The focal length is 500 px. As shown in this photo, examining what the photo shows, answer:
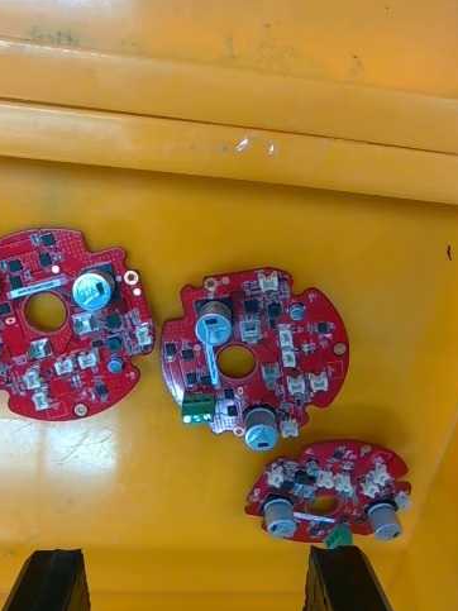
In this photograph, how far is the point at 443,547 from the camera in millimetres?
293

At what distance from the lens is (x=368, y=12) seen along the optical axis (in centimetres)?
20.3

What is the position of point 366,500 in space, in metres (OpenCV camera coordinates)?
(0.080, 0.114, 0.289)

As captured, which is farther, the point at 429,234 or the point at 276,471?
the point at 276,471

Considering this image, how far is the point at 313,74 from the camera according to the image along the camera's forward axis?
0.209 metres

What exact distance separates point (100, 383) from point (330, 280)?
12.1 centimetres

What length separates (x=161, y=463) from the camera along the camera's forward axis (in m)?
0.274

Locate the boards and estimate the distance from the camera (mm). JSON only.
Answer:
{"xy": [251, 348], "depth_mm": 242}

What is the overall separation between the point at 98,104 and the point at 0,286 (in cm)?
11.1

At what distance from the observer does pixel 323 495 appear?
0.282 meters

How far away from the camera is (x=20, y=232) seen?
0.701ft

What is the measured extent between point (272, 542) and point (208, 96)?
0.872ft

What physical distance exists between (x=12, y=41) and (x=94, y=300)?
0.331 feet

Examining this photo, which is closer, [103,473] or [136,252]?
[136,252]

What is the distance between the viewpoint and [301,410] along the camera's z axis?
0.256 m

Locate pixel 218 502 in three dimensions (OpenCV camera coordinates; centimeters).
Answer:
(-0.6, 11.7, 29.0)

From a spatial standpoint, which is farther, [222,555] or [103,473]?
[222,555]

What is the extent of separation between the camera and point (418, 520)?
31.4 cm
